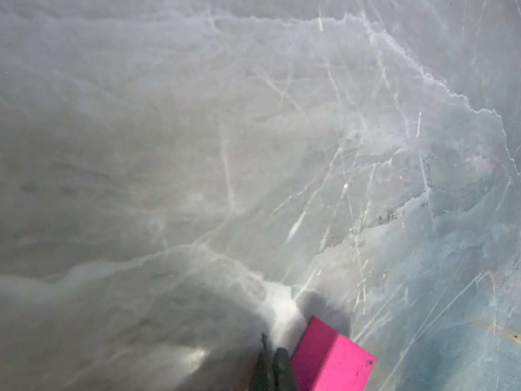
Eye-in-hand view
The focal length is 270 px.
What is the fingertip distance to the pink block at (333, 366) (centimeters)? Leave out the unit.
2.2
